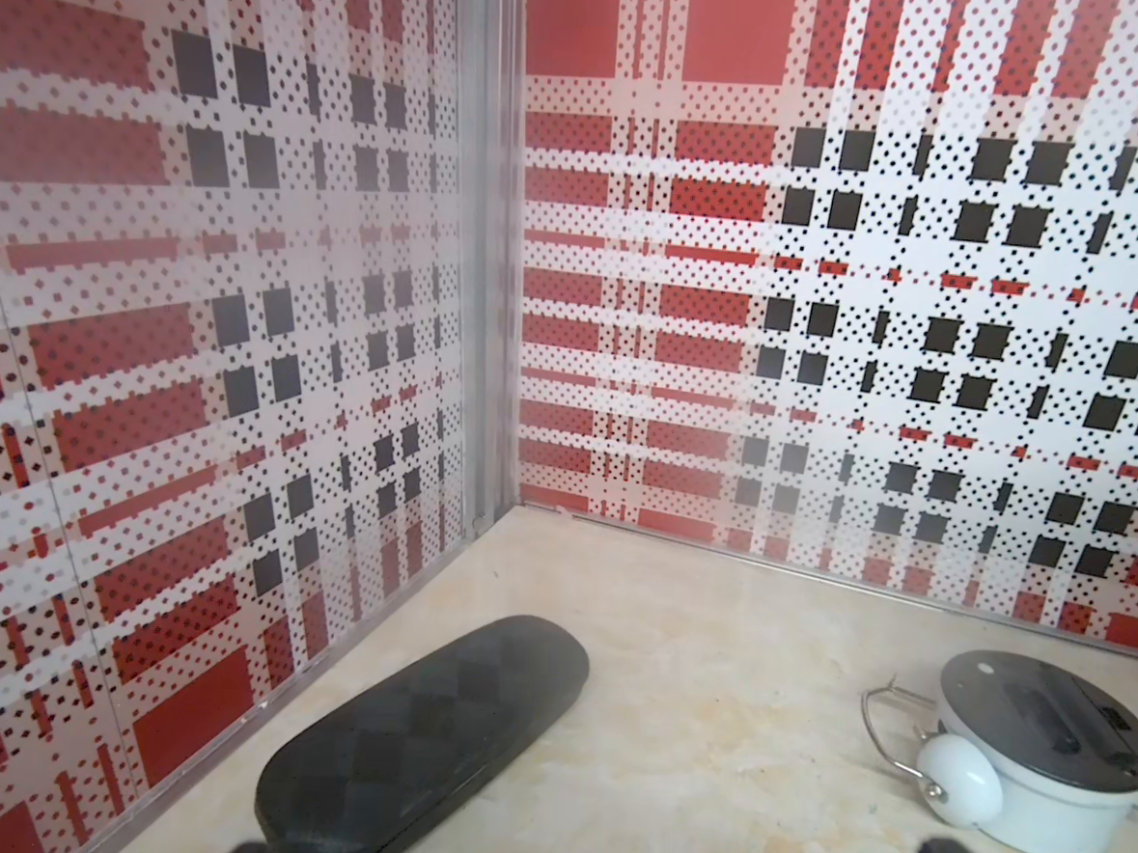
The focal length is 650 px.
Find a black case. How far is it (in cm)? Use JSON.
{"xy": [423, 747], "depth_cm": 27.1}
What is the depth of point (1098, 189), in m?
0.390
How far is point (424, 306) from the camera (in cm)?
46.9
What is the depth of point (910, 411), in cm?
47.4
